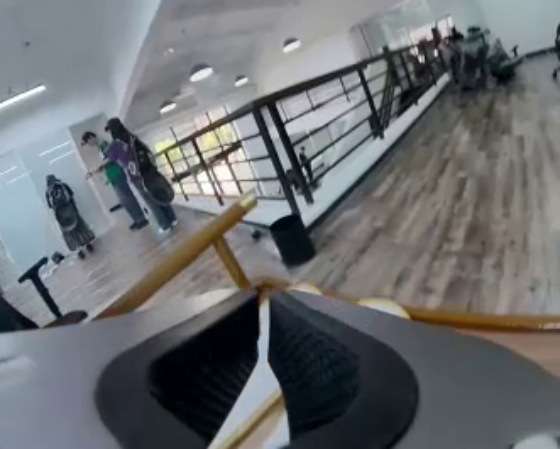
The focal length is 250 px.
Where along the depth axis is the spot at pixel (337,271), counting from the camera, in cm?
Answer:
139.4
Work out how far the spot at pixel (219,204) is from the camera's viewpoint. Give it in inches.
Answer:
117.9
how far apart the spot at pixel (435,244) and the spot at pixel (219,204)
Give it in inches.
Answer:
92.7
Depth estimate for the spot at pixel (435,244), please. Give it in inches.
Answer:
47.7
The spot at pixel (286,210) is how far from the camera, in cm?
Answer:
204.5
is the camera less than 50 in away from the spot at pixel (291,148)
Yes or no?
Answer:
no
